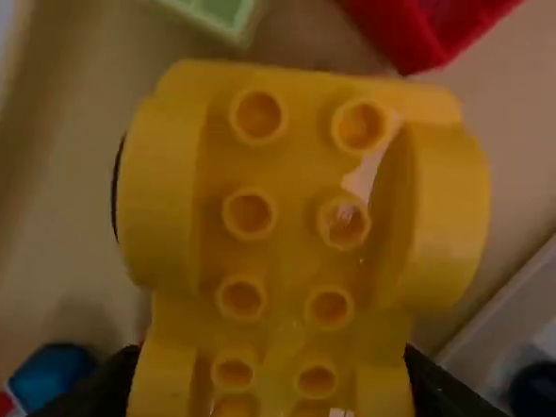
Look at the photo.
how much do we shift the wrist sideways to center the fingers on the red block seen at (416, 33)
right by 0.9 inches
in gripper-cam coordinates, is the light green block seen at (221, 15) an up move or a down move?
up
In the wrist camera, up or down from the end effector centerline, how far is the red block seen at (416, 33)?
up by 3.0 inches
